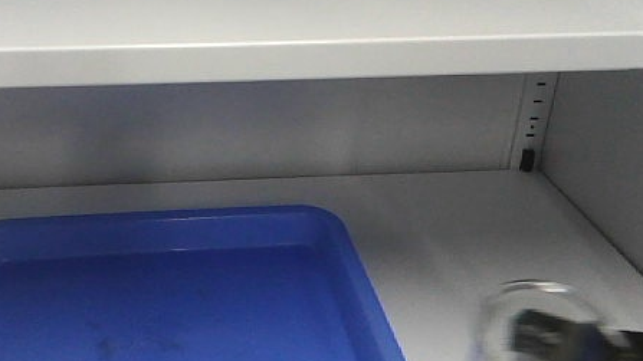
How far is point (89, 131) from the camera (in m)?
0.74
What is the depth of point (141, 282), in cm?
60.1
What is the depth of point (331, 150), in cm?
76.8
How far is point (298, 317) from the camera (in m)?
0.56
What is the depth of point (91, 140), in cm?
74.1
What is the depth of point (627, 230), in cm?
63.7
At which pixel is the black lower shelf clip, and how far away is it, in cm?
(528, 154), 77.9 cm
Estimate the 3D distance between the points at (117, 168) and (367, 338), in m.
0.34
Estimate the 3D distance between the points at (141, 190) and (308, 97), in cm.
20.0
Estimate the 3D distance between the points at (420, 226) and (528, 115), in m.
0.19
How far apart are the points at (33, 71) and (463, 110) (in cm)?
56.0
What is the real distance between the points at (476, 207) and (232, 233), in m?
0.26
